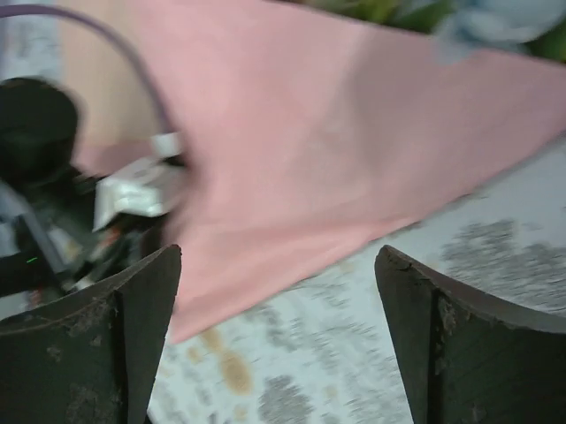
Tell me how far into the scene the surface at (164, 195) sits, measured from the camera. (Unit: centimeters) About 26.2 centimeters
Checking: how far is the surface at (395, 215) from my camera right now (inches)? About 8.4 inches
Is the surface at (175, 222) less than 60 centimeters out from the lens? Yes
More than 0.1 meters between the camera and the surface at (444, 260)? Yes
